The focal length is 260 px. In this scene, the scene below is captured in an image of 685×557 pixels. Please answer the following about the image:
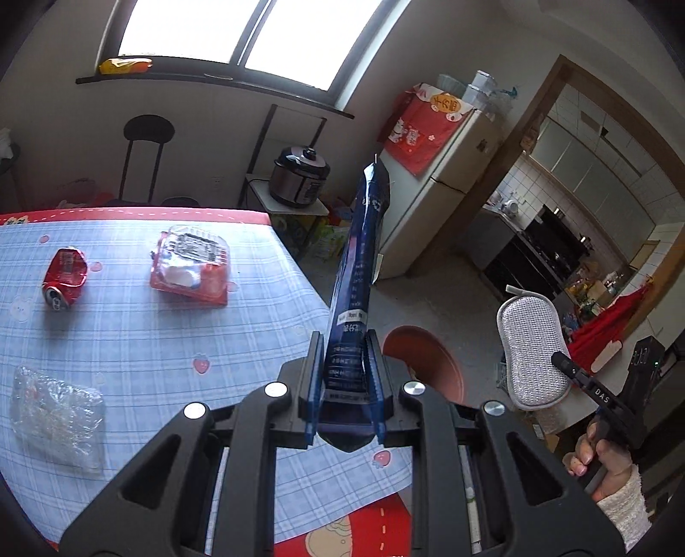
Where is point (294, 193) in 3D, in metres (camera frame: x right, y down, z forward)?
(-0.238, -0.397, 1.225)

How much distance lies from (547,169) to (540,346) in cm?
341.4

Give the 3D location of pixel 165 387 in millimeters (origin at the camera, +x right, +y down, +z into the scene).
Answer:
(-237, 149, 267)

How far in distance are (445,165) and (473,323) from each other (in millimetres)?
1534

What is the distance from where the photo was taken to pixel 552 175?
2321mm

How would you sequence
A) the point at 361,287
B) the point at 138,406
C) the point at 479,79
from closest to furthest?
the point at 361,287 → the point at 138,406 → the point at 479,79

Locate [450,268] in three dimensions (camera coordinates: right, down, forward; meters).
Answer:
(1.199, -0.075, 2.785)

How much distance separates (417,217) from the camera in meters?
1.567

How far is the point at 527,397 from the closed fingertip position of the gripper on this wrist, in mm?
277

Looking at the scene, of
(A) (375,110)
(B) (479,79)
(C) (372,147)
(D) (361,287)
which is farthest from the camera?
(C) (372,147)

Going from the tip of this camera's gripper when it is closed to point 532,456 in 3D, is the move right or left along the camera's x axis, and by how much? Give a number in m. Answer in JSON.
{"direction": "right", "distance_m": 0.049}

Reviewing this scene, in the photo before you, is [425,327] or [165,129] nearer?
[165,129]

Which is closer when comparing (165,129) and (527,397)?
(527,397)

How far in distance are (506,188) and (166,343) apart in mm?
3990

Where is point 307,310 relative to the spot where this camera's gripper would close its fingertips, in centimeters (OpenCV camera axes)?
(-6.3, 2.7, 32.3)

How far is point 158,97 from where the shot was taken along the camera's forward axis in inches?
29.02

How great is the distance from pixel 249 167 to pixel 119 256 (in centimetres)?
116.9

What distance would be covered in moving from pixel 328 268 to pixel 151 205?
3.981ft

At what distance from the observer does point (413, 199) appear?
1.488 meters

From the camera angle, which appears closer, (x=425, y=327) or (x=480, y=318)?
(x=425, y=327)

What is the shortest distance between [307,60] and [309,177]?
782mm

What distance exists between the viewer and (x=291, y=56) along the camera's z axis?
3.512 feet

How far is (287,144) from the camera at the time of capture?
1.376 metres

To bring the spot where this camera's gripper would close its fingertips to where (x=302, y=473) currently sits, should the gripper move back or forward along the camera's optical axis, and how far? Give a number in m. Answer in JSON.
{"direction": "forward", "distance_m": 0.141}

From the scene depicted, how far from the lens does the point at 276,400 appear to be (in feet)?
0.230

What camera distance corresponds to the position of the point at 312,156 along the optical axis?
1196mm

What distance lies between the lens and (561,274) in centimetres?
239.5
